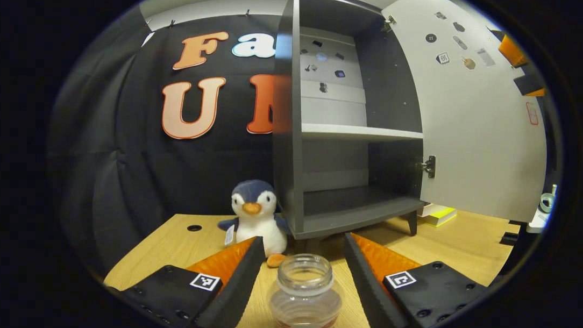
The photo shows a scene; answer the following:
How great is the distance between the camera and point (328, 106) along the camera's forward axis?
1.948 feet

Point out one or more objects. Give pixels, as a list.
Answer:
- bottle (305, 298)

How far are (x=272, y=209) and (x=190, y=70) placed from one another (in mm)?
792

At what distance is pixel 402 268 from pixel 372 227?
19.65 inches

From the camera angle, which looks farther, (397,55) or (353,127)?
(397,55)

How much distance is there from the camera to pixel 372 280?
0.069m

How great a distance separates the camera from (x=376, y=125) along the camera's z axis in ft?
1.867

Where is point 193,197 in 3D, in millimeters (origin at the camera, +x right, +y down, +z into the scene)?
(-439, 172, 672)

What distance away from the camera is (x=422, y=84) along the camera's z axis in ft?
1.032

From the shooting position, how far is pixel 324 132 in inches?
10.96

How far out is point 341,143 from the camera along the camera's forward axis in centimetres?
58.0

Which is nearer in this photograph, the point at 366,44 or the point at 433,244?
the point at 433,244

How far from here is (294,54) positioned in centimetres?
25.6

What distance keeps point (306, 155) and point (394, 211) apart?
335mm

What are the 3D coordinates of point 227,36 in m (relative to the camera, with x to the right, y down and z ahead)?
(-0.349, -0.750, 0.617)

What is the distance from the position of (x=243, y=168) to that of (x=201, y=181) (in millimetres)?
203

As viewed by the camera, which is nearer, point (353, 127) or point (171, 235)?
point (353, 127)

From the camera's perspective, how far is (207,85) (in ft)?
2.045
